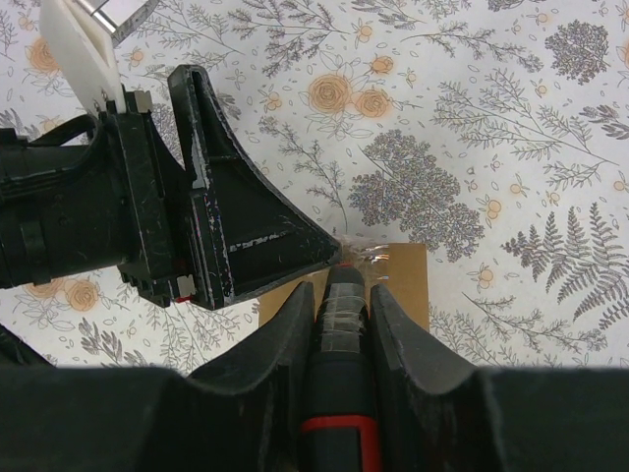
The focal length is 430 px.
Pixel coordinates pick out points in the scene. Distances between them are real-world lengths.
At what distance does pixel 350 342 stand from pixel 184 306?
0.951 feet

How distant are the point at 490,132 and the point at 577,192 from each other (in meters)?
0.090

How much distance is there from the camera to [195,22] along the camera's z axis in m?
0.421

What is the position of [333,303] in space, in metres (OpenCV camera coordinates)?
(0.006, 0.021, 0.133)

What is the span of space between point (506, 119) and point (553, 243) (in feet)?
0.382

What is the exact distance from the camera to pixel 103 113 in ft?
0.599

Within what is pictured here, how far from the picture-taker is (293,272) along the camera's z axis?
0.709 ft

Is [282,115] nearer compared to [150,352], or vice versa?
[150,352]

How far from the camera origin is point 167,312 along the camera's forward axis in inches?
14.71

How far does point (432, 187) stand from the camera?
0.364 m

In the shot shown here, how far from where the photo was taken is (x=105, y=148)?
185mm

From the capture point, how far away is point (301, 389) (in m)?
0.101

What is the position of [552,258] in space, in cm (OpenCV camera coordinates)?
(19.9, 1.9, 34.0)

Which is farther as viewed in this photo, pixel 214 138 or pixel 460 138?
pixel 460 138

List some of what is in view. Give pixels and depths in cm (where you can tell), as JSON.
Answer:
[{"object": "red band", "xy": [339, 422]}, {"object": "box", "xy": [405, 280], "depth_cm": 23.6}]

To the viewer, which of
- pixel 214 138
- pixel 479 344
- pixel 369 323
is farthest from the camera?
pixel 479 344

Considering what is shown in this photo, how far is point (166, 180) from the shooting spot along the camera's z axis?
0.193m

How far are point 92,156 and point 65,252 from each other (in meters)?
0.040
